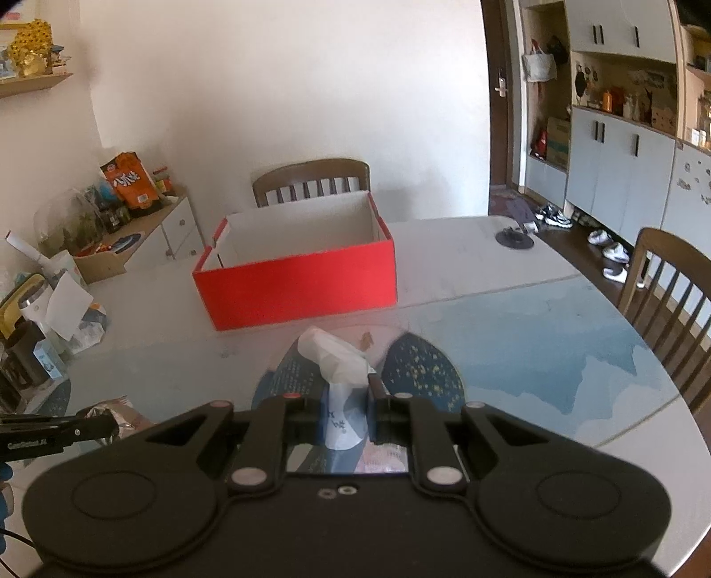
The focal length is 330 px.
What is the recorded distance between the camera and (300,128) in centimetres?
113.5

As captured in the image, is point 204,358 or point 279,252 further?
point 279,252

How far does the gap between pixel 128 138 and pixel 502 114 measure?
303.1 centimetres

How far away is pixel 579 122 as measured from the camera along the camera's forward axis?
1.733m

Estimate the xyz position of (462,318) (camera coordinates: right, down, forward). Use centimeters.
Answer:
(16.1, 2.0, 44.8)

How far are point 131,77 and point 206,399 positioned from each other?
4.336 feet

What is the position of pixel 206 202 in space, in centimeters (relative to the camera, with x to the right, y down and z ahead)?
(-59.7, -42.8, 125.8)

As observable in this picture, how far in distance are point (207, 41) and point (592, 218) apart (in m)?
2.750

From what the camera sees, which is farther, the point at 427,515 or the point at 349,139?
the point at 349,139

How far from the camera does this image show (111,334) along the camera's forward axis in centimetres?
51.5

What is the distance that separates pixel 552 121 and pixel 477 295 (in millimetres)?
2637

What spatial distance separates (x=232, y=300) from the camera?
453 millimetres

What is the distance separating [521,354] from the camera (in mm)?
379

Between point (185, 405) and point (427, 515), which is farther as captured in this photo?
point (185, 405)

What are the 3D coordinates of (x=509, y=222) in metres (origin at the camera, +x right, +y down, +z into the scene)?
(0.368, -0.186, 0.674)

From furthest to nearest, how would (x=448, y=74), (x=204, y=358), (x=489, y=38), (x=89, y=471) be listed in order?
(x=489, y=38)
(x=448, y=74)
(x=204, y=358)
(x=89, y=471)

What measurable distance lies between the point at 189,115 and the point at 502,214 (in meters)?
2.349

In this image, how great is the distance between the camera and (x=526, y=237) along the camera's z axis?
61.1 centimetres

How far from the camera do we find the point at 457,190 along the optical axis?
135.0 cm

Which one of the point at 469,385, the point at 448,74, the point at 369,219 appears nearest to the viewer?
the point at 469,385

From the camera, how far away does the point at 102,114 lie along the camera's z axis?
0.922 metres

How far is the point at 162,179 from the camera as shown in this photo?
1.085 meters

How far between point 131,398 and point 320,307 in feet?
1.033
